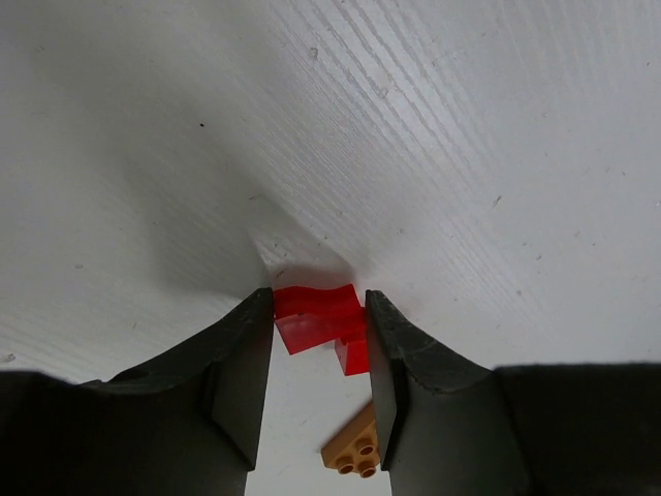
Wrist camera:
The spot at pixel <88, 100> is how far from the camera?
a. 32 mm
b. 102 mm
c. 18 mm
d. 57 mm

b

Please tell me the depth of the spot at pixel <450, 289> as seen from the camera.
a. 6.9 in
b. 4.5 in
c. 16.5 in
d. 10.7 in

a

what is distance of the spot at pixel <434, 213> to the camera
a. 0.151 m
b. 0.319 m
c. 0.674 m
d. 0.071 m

a

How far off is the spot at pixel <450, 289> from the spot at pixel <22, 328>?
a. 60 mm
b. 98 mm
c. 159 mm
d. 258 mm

c

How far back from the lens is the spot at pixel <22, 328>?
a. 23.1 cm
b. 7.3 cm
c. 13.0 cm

c

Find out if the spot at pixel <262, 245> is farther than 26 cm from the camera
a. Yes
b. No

b

